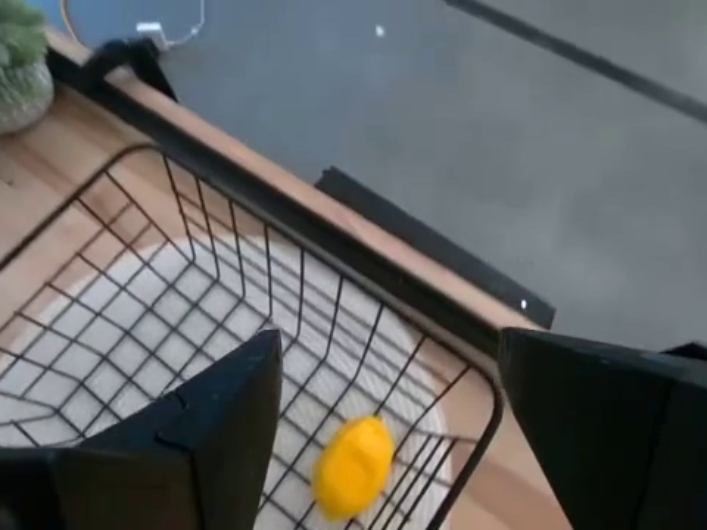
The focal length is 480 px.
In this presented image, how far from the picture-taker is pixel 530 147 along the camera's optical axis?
1.496 meters

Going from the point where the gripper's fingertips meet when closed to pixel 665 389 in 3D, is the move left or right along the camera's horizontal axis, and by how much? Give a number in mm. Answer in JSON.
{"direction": "right", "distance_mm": 32}

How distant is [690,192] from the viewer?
4.708 ft

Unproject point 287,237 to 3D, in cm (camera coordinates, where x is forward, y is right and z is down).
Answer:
(40.3, -5.6, -2.3)

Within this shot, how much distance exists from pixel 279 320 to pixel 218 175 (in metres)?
0.153

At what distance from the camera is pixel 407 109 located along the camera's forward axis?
1555 mm

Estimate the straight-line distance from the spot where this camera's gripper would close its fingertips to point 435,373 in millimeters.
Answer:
283

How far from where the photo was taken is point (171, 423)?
0.062 m

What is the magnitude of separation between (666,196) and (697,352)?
128.0 cm

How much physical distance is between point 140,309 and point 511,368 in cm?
36.5

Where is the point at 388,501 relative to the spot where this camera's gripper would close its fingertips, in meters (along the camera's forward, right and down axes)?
(0.230, 0.015, 0.150)

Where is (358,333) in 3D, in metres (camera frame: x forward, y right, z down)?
(0.391, 0.004, 0.056)

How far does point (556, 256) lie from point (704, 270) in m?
0.416

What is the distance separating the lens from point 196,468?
0.189 feet

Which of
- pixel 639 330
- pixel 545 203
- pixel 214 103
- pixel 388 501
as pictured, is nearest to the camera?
pixel 388 501

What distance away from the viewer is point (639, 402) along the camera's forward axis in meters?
0.066

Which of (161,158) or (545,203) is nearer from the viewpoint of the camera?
(161,158)

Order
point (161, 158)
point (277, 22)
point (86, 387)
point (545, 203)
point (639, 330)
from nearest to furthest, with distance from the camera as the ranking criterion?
1. point (86, 387)
2. point (161, 158)
3. point (639, 330)
4. point (545, 203)
5. point (277, 22)

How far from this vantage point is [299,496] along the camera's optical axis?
34.4 cm

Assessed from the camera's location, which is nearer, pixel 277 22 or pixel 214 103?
pixel 214 103

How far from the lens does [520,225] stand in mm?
1386

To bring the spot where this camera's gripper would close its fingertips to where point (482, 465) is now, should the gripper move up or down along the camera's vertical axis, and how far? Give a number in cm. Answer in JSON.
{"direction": "down", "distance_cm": 13.1}

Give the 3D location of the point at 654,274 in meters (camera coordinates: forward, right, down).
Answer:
(1.327, 0.840, 0.027)

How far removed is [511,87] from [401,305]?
1430mm

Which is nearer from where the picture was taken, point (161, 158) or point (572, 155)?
point (161, 158)

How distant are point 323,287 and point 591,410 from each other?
0.339 m

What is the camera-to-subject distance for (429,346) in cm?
38.7
